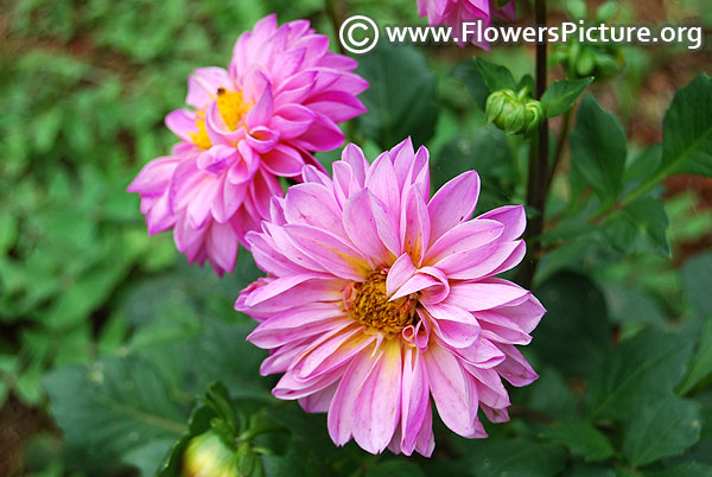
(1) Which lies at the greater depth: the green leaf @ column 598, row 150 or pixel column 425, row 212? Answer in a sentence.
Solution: It would be the green leaf @ column 598, row 150.
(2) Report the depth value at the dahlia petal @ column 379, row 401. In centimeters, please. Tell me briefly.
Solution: Maybe 32.8 centimetres.
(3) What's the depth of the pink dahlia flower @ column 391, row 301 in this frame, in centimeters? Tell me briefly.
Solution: Estimated at 34.1 centimetres.
